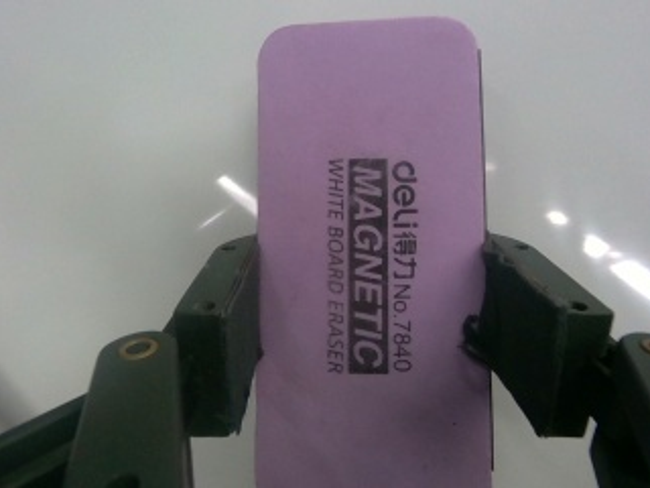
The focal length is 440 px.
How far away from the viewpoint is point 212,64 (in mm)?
186

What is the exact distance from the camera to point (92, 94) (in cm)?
18.4

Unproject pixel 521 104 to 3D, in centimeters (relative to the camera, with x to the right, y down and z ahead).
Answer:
(8.5, -6.0, 19.0)

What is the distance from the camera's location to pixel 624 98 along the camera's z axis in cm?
18.9

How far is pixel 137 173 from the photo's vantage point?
0.600 ft

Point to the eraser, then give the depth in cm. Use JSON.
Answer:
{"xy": [370, 245], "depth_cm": 9.8}

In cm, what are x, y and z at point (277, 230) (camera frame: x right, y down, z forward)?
(-1.1, -0.3, 9.9)

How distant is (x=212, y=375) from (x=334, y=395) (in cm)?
3.6

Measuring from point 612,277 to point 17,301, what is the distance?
0.247 metres

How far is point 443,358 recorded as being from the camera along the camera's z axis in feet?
0.316

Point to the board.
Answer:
(53, 131)

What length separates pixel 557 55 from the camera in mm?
191

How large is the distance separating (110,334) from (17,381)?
3.9cm

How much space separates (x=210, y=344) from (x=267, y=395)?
0.032 metres

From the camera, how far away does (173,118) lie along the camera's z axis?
7.26 inches

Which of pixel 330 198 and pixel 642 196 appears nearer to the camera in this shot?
pixel 330 198

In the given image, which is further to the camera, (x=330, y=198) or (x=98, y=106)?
(x=98, y=106)

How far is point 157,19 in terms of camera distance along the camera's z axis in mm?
186
